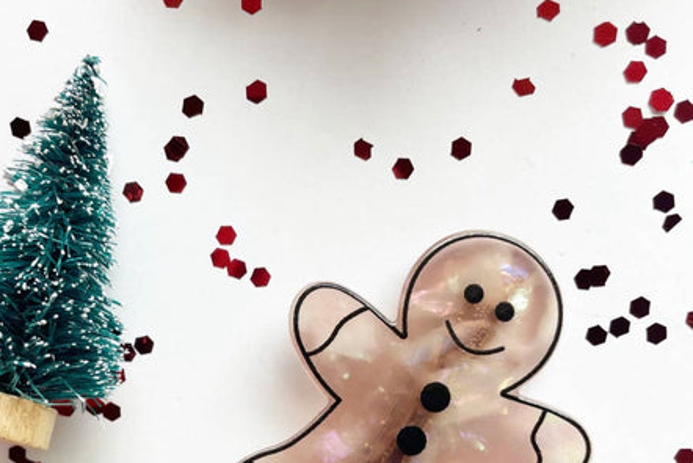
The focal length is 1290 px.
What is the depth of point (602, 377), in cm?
18.3
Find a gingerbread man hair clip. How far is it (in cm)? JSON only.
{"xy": [417, 424], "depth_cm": 17.6}
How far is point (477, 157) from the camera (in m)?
0.182
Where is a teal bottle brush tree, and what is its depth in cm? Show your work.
Pixel: (36, 280)
Edges: (5, 440), (83, 60)
Span in the image = √((83 - 5)² + (440 - 60)²) = 388 px
True span ≈ 5.1 cm
Depth = focal length · true span / span in the image = 1290 · 5.1 / 388 = 17.0 cm
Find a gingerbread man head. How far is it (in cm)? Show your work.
Pixel: (485, 305)
Edges: (417, 267), (554, 344)
Span in the image = √((554 - 417)² + (344 - 267)²) = 157 px
True span ≈ 2.1 cm
Depth = focal length · true span / span in the image = 1290 · 2.1 / 157 = 17.3 cm
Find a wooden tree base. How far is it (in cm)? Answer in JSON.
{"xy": [3, 416], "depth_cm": 17.1}
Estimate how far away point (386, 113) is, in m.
0.182
